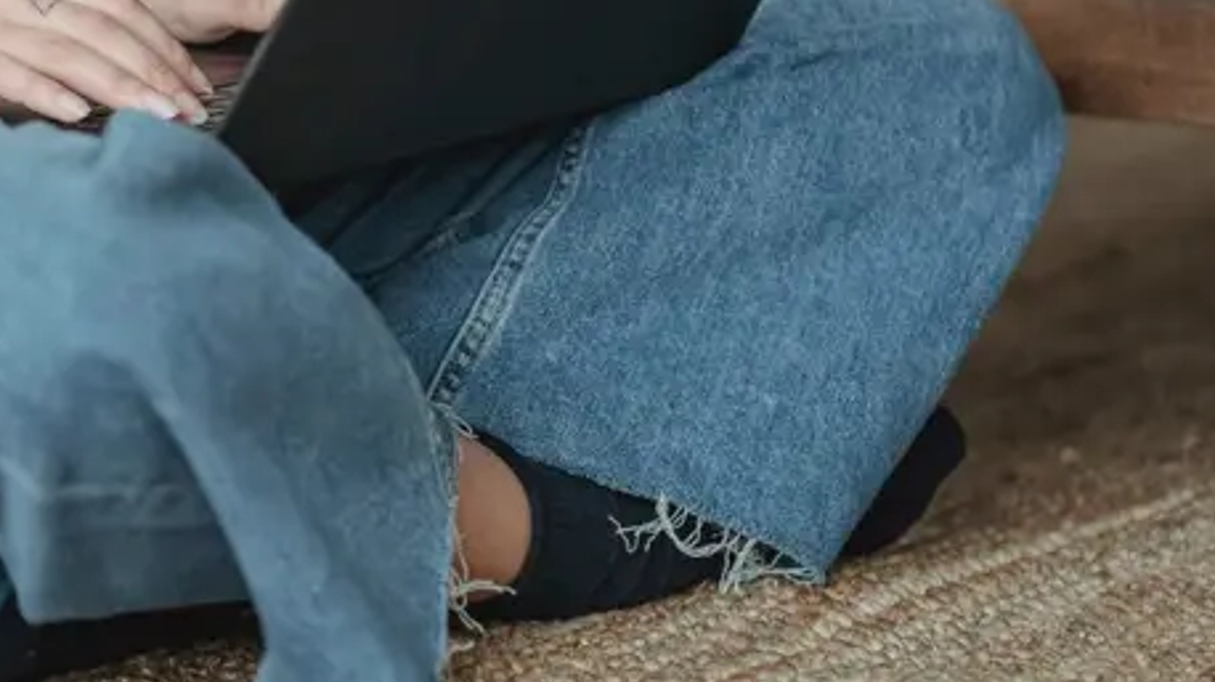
The distance of the black sock located at (656, 563) from point (301, 667) is about 24 cm.
Relative to the camera, point (404, 630) sits at a depth of 180 cm.
The black sock located at (656, 563) has a depth from the camera of 200 cm.
Point (961, 176) is at a depth of 203 cm.
The estimated depth of point (301, 667) from the camera is 179 cm.
The range from the camera to point (43, 537) is 177 cm.
